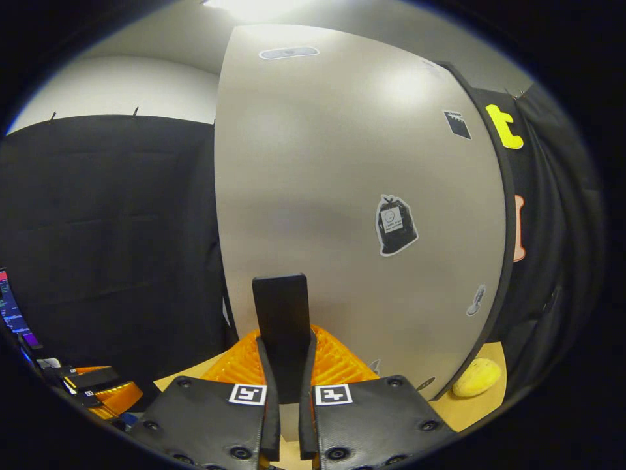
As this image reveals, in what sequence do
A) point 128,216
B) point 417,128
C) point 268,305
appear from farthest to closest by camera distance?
point 128,216 → point 417,128 → point 268,305

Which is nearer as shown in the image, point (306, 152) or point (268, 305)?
point (268, 305)

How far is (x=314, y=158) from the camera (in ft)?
0.460

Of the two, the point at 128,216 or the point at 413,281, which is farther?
the point at 128,216

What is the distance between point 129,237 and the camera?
43.2cm

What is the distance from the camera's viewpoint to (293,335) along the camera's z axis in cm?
10.7

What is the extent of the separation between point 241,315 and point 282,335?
0.148 ft

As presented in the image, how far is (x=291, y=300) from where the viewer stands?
0.359 ft

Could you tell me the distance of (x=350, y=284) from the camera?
5.58 inches

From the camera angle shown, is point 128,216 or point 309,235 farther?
point 128,216

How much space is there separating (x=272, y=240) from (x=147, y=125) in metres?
0.725

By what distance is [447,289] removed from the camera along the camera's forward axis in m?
0.145

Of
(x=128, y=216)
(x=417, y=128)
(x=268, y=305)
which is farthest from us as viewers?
(x=128, y=216)

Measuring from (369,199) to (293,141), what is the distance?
0.239ft

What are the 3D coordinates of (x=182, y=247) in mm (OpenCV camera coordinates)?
(-395, 40, 543)

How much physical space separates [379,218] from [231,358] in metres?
0.137

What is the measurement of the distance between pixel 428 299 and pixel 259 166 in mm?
176

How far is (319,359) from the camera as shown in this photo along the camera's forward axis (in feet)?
0.292

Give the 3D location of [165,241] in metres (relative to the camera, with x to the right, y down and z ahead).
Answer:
(-0.438, 0.019, 0.512)

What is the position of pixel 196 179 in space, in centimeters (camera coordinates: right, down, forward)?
(-37.9, -21.4, 58.9)

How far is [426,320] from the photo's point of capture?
0.145 m

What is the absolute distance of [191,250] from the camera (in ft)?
1.835

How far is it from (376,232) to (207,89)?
2915 millimetres
